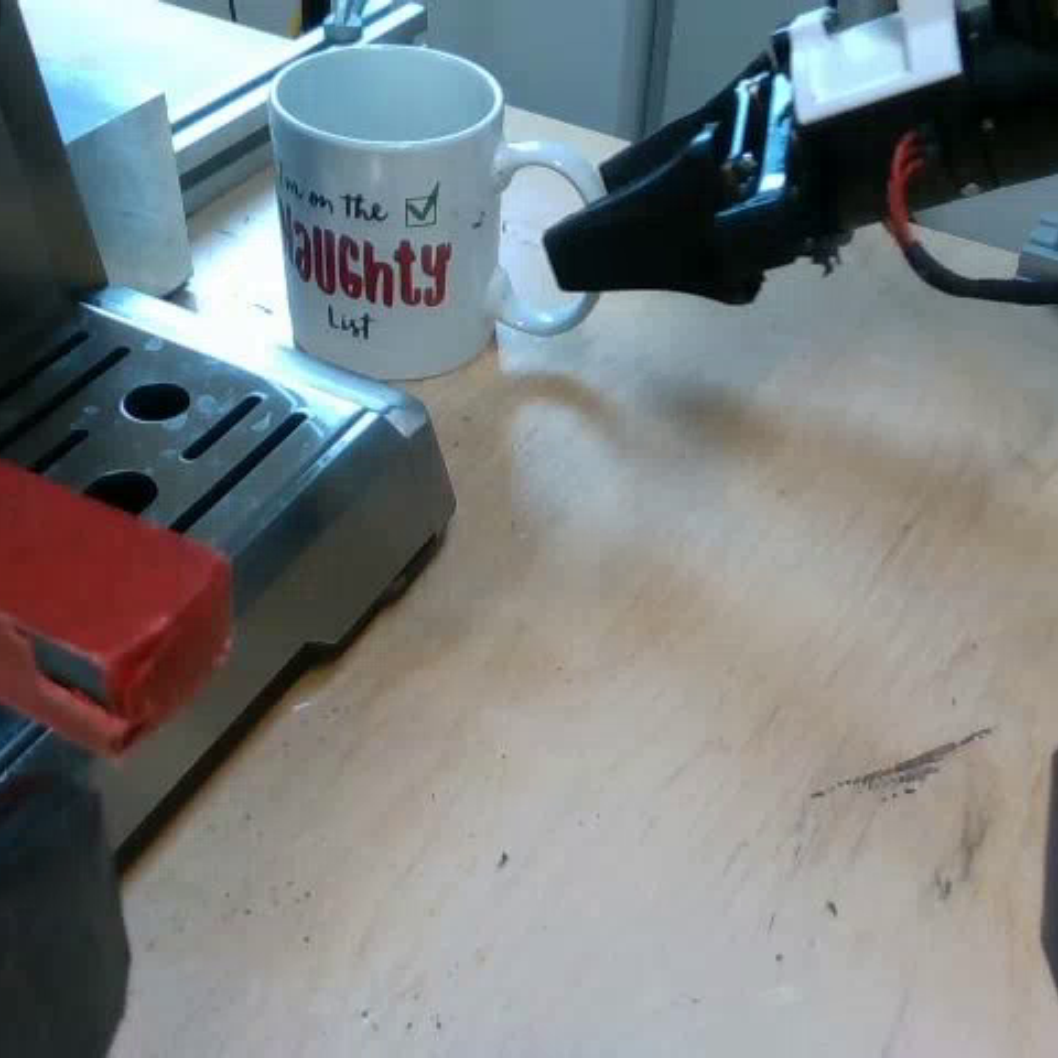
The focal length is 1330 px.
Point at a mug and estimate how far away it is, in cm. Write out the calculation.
Pixel: (389, 210)
Edge pixels: (423, 46), (456, 366)
Apparent size = √((456 − 423)² + (366 − 46)²) = 322 px
True size ≈ 11.8 cm
Depth = focal length × true size / apparent size = 1330 × 11.8 / 322 = 48.7 cm
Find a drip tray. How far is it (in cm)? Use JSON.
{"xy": [265, 430], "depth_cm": 38.3}
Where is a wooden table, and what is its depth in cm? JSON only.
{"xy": [750, 660], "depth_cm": 40.7}
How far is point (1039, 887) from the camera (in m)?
0.353
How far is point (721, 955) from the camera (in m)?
0.332
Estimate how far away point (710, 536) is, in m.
0.448
